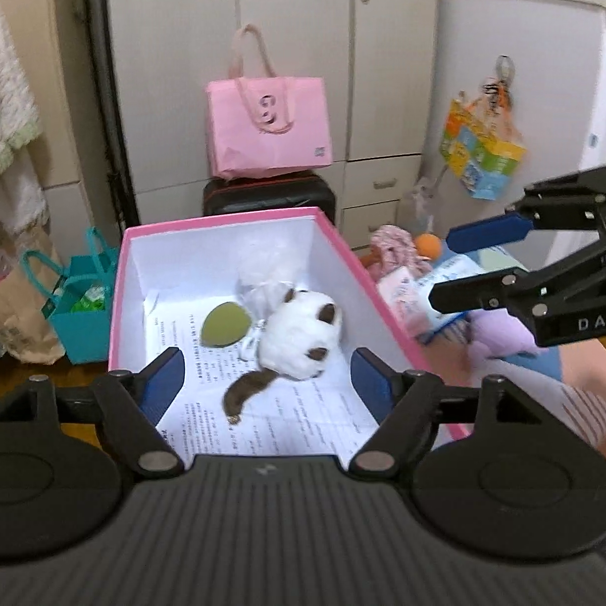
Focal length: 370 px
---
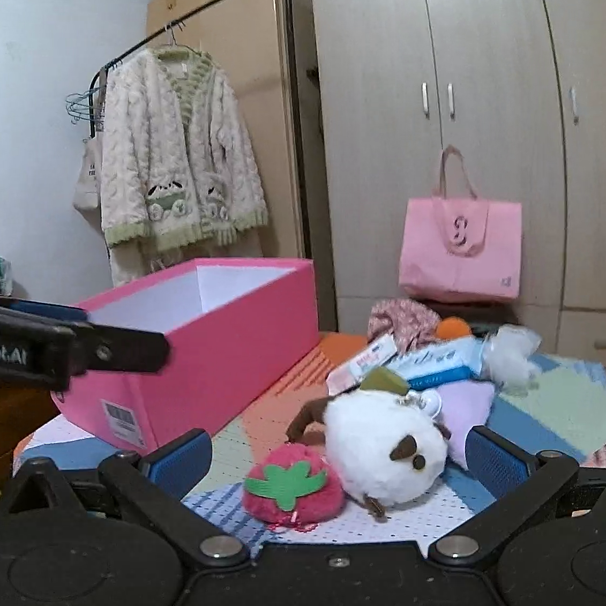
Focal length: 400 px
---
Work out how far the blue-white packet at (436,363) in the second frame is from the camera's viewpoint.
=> About 35.5 cm
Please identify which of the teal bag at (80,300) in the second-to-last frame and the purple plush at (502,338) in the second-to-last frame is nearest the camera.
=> The purple plush
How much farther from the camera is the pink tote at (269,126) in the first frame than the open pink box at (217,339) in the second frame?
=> 59.0 cm
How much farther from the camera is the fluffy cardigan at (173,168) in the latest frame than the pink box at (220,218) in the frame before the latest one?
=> 61.7 cm
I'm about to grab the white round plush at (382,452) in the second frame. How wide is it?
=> About 7.2 cm
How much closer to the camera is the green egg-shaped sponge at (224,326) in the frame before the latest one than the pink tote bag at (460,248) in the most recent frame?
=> 61.9 cm
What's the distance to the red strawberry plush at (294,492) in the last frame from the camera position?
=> About 23.6 cm
